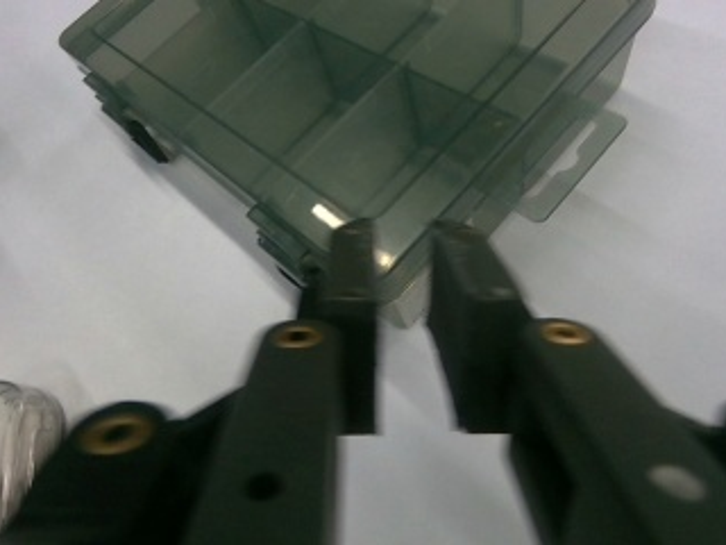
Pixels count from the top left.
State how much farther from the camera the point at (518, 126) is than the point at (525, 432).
6.5 cm.
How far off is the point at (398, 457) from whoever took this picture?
14.7 cm.
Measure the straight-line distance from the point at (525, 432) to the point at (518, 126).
9.4 cm.
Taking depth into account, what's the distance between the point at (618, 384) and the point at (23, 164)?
29.7 cm.
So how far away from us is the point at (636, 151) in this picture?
17.3 cm.
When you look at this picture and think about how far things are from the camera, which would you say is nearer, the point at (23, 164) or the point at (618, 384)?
The point at (618, 384).
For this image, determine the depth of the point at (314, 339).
7.7 cm.
